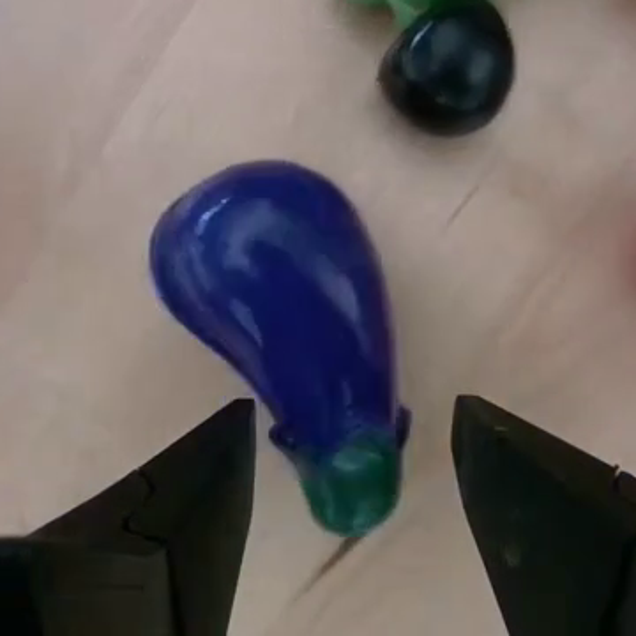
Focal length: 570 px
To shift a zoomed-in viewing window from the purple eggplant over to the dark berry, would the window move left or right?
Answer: right
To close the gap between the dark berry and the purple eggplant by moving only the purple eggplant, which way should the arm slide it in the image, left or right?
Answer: right
